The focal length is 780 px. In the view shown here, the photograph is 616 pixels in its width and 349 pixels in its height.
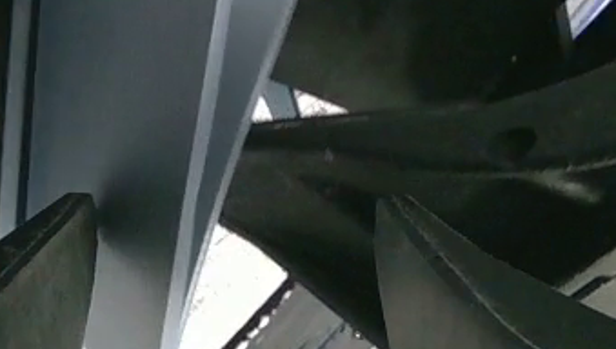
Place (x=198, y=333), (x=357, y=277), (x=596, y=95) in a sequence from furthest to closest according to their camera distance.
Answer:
1. (x=198, y=333)
2. (x=357, y=277)
3. (x=596, y=95)

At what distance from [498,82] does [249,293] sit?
148 mm

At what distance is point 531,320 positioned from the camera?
0.09m

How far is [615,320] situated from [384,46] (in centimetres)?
12.2

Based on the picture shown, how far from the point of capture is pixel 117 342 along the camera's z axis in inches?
6.09

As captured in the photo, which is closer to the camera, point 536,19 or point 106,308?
point 106,308

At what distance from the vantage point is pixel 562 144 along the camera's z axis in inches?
5.19

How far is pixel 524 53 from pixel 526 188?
0.06 meters

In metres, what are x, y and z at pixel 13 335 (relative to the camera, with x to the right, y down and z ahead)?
(-0.037, 0.020, 0.097)

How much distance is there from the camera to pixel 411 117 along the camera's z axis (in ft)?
0.49

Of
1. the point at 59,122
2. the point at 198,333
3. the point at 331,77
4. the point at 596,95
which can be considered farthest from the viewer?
the point at 198,333

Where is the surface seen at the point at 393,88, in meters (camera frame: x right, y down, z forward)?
(0.022, -0.023, 0.210)

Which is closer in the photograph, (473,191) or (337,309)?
(473,191)

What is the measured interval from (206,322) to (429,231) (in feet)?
0.61

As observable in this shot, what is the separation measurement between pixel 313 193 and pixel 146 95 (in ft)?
0.15

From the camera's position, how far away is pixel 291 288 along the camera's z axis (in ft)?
1.13

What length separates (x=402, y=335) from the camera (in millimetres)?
131

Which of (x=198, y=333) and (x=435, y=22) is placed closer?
(x=435, y=22)

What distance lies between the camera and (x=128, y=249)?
0.15 metres

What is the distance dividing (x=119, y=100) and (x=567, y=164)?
77mm

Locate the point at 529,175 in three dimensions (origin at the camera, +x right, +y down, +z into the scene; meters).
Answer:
(0.037, 0.000, 0.135)

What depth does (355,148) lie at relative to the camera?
0.15 meters

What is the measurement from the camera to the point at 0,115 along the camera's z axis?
152 mm
